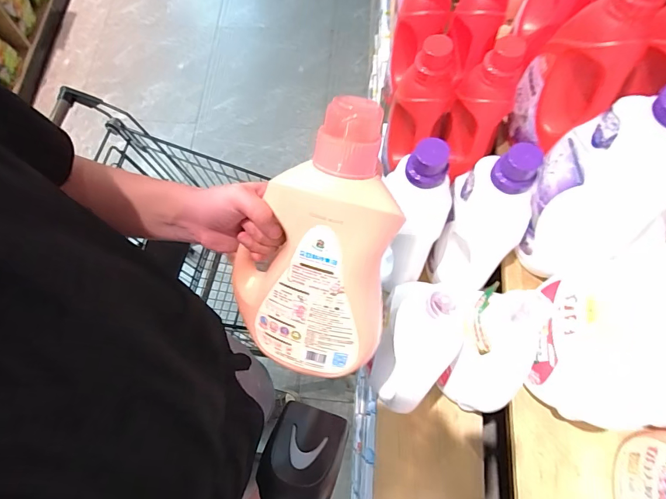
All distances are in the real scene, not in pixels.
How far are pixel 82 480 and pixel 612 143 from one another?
0.699 m

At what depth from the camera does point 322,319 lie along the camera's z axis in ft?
1.421

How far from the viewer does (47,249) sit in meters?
0.252

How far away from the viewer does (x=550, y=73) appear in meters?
0.772

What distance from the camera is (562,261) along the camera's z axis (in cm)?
71.0

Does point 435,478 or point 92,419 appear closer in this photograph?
point 92,419

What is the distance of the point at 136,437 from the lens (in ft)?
0.982

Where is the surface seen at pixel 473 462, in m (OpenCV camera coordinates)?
(0.262, 0.404, 0.747)

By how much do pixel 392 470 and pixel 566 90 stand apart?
0.758m

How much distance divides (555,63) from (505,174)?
28.0 cm

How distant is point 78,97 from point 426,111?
75.6 cm

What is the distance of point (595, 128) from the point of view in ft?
2.004

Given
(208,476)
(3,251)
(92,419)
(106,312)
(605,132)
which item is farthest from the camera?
(605,132)

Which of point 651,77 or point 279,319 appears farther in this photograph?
point 651,77

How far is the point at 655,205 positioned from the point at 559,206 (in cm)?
11.7

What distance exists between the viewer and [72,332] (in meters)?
0.261

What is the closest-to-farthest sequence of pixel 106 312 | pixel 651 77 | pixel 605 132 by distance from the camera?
1. pixel 106 312
2. pixel 605 132
3. pixel 651 77

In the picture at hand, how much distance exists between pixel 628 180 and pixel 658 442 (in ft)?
1.243

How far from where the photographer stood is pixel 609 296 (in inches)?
26.69

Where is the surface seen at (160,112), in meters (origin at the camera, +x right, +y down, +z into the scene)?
(-0.935, -0.727, 2.182)

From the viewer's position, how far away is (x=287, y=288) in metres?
0.430

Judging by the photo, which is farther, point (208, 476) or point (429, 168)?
point (429, 168)

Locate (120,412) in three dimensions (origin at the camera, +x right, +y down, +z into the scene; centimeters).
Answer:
(-16.6, 12.8, 29.0)
